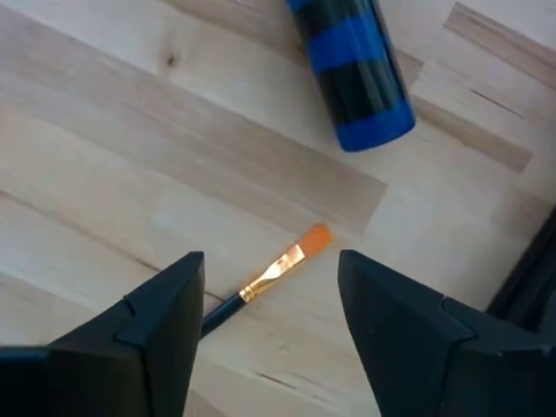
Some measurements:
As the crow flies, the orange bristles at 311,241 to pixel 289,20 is 10.9 centimeters.
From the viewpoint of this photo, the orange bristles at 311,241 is 20.3 centimeters away.
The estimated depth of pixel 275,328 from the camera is 21.6 centimeters.
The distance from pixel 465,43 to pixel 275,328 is 17.3 centimeters.
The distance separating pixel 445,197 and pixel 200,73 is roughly 13.7 centimeters.
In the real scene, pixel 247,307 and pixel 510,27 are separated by 18.8 centimeters, point to point.
